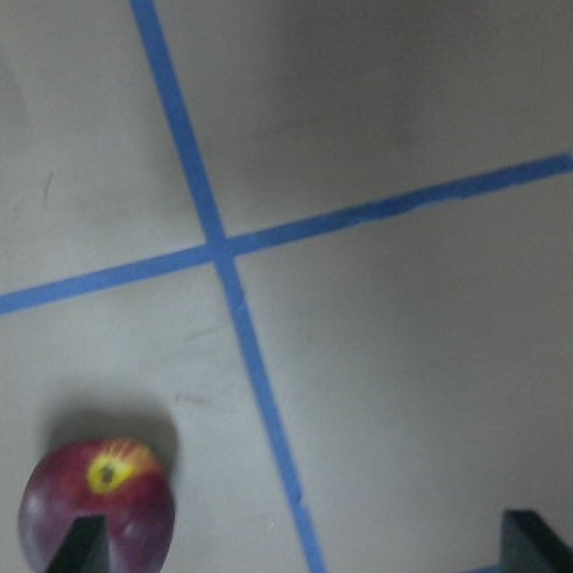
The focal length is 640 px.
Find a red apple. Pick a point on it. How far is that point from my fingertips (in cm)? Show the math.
Where the fingertips would meet: at (300, 527), depth ≈ 16.0 cm
Red apple: at (113, 477), depth ≈ 30.7 cm
Forward = object depth − fingertip depth = 30.7 − 16.0 = 14.7 cm
Right of the fingertips ≈ -7.8 cm
Down from the fingertips ≈ 2.9 cm
Total distance = √(forward² + right² + down²) = √(14.7² + (-7.8)² + 2.9²) = 16.9 cm
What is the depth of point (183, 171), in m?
0.304
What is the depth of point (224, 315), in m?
0.328
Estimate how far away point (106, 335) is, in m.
0.329
